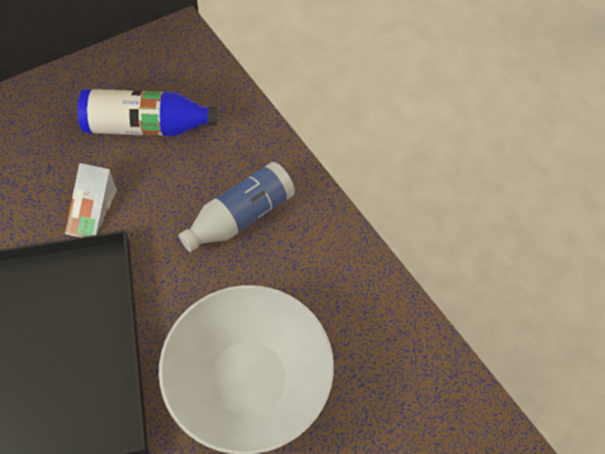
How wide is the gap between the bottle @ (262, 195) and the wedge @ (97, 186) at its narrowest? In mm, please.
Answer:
126
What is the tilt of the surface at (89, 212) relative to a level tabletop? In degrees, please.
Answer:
31
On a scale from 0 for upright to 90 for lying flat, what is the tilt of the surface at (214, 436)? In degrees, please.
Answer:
42
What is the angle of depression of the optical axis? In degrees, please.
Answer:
60
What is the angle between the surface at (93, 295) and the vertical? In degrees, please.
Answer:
90
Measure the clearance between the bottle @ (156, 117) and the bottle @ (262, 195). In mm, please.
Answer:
115
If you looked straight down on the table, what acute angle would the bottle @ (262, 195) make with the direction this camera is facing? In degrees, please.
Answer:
46
